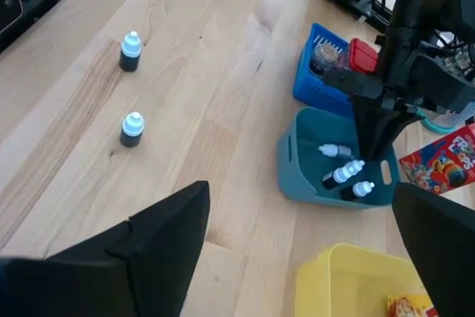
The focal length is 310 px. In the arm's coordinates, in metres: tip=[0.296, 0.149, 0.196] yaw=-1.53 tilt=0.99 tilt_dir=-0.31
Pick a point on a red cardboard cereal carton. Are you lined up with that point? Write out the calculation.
Red cardboard cereal carton: at (461, 159)
Going straight down, the gripper lands at: (176, 276)
Error right in the image ≈ 0.345 m
Error up in the image ≈ 0.161 m
Image right, in the arm's axes = (cos(yaw), sin(yaw)) = (cos(-1.53), sin(-1.53)) = (0.041, -0.999)
Image up, in the arm's axes = (-sin(yaw), cos(yaw)) = (0.999, 0.041)
Move = error right × image right + error up × image up = 0.345 × (0.041, -0.999) + 0.161 × (0.999, 0.041) = (0.175, -0.338) m
New position = tip + move = (0.296, 0.149) + (0.175, -0.338) = (0.471, -0.189) m
Distance to move = √(0.175² + (-0.338)²) = 0.381 m
Lined up (within 0.02 m)? 0.381 ≥ 0.02, so no
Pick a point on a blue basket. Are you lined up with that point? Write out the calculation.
Blue basket: at (322, 97)
Going straight down, the gripper lands at: (176, 276)
Error right in the image ≈ 0.153 m
Error up in the image ≈ 0.234 m
Image right, in the arm's axes = (cos(yaw), sin(yaw)) = (cos(-1.53), sin(-1.53)) = (0.041, -0.999)
Image up, in the arm's axes = (-sin(yaw), cos(yaw)) = (0.999, 0.041)
Move = error right × image right + error up × image up = 0.153 × (0.041, -0.999) + 0.234 × (0.999, 0.041) = (0.240, -0.143) m
New position = tip + move = (0.296, 0.149) + (0.240, -0.143) = (0.536, 0.006) m
Distance to move = √(0.240² + (-0.143)²) = 0.279 m
Lined up (within 0.02 m)? 0.279 ≥ 0.02, so no
